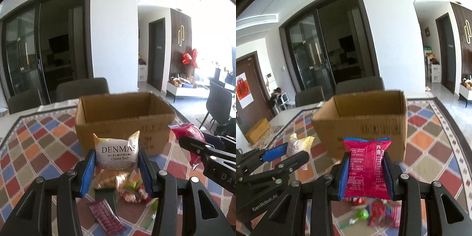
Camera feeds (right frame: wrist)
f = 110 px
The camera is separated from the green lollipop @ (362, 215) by 159 mm.
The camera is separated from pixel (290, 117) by 833 mm.
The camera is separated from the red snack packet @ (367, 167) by 95 mm.
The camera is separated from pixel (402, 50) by 1081 mm.
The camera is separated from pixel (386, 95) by 320 mm.
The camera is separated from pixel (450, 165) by 193 mm.
